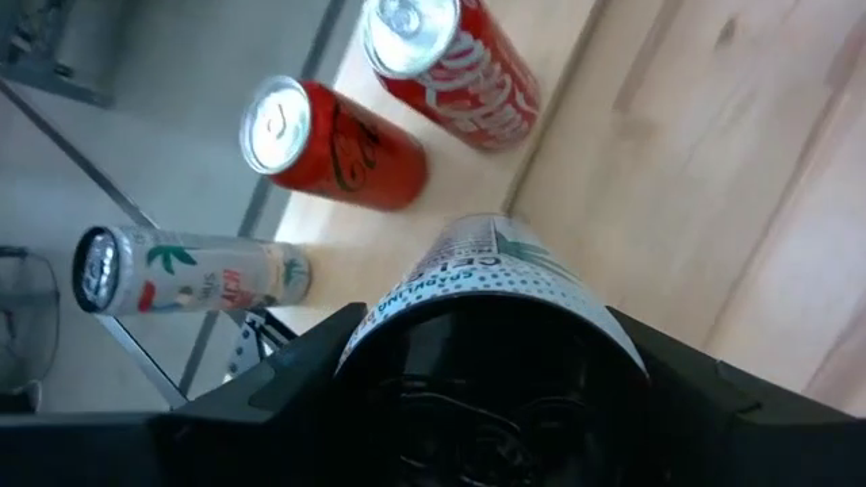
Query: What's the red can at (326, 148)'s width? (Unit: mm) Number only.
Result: 59
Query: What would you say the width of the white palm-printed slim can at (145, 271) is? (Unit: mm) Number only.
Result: 51
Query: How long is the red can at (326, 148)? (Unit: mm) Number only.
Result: 126
